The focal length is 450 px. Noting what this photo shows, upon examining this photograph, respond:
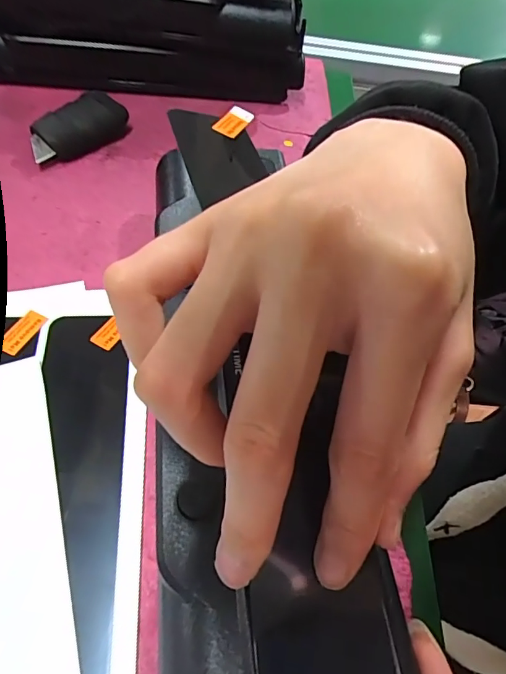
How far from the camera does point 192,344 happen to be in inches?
3.78

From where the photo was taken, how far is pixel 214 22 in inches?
11.45

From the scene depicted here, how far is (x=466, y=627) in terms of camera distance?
27.5cm

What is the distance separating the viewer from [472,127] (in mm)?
197

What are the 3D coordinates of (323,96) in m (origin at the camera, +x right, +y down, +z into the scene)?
(0.056, -0.190, 0.357)

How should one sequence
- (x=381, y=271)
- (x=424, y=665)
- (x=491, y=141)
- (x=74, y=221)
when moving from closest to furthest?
1. (x=381, y=271)
2. (x=424, y=665)
3. (x=491, y=141)
4. (x=74, y=221)

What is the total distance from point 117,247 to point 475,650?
30.7cm

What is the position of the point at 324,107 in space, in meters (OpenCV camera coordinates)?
(0.054, -0.175, 0.345)

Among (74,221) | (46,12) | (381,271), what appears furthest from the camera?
(46,12)

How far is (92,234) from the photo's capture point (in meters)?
0.239

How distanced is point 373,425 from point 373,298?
2.7 cm

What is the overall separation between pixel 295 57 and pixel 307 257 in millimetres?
288

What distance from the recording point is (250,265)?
0.327ft

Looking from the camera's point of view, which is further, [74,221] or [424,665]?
[74,221]

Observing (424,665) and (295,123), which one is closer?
(424,665)

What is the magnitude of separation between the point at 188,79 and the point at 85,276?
0.184 meters

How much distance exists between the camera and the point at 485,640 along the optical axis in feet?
0.855

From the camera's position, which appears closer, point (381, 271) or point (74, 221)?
point (381, 271)

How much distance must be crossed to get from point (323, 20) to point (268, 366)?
1.084m

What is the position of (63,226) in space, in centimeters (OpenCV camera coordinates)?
(-10.1, -5.9, 24.0)

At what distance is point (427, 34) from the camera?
3.085ft

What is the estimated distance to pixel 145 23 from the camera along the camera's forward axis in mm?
290

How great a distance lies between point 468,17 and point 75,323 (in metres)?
1.059
